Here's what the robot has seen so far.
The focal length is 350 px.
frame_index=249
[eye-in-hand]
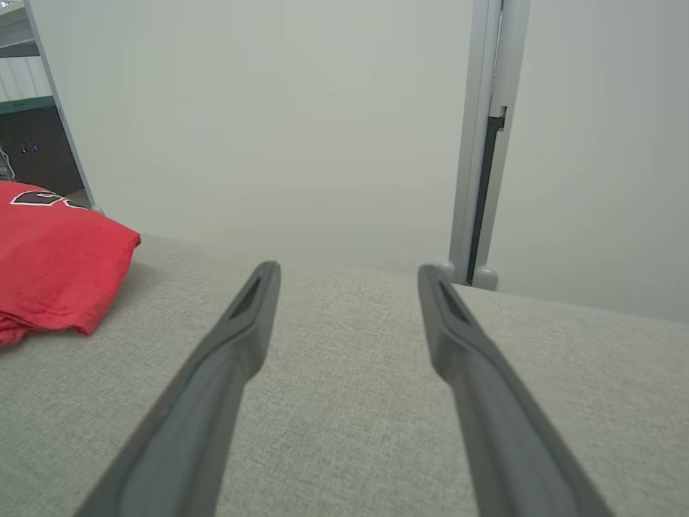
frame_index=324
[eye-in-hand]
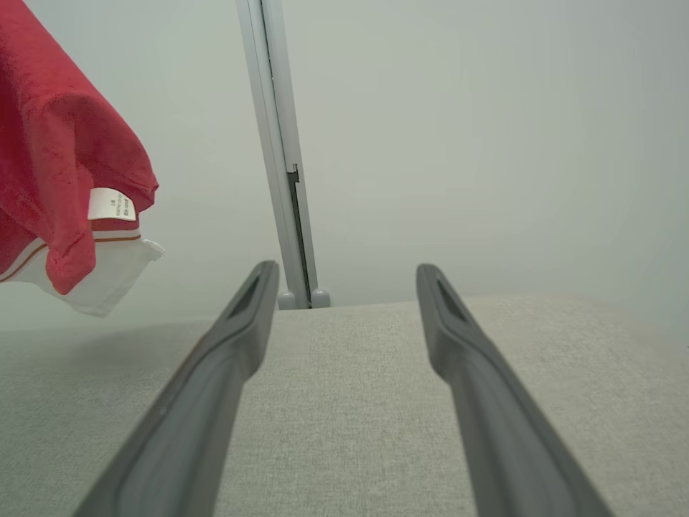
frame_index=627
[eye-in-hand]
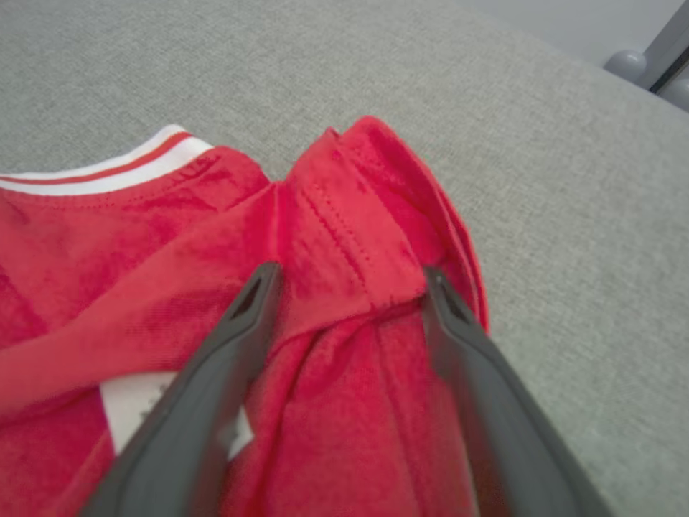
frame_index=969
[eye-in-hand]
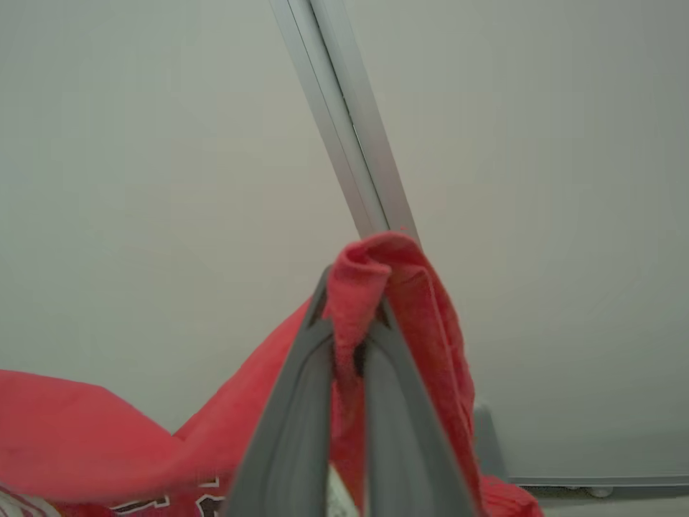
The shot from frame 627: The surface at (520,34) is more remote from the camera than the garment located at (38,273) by 0.09 m.
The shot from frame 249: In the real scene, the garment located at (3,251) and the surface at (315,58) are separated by 0.47 m, point to point.
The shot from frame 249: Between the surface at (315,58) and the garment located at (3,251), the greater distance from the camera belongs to the surface at (315,58).
